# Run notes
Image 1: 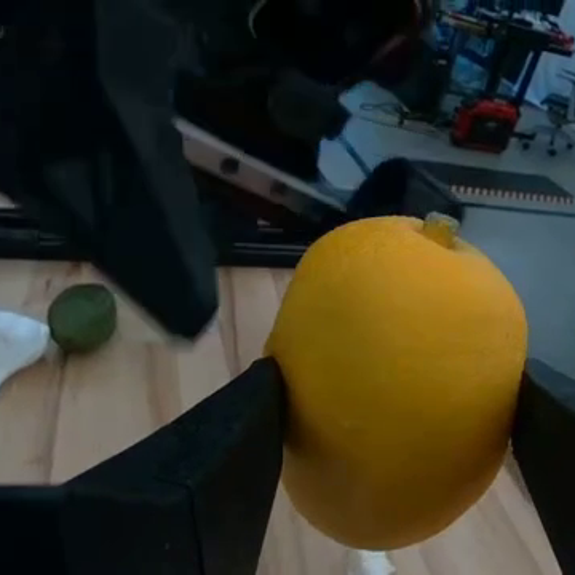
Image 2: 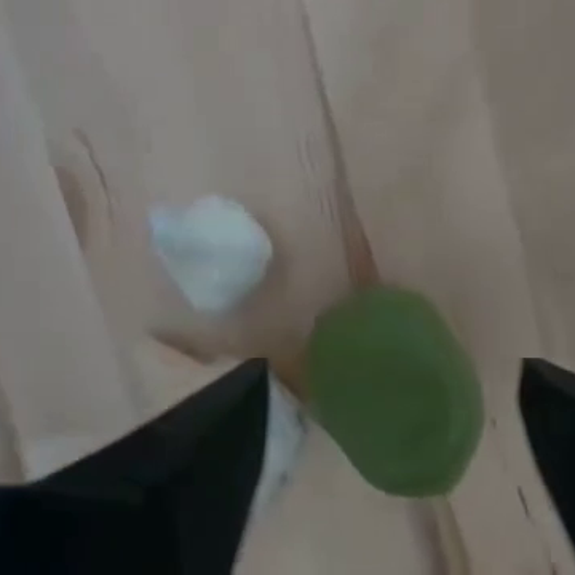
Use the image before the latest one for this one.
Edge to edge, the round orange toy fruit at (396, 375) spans 44 millimetres.
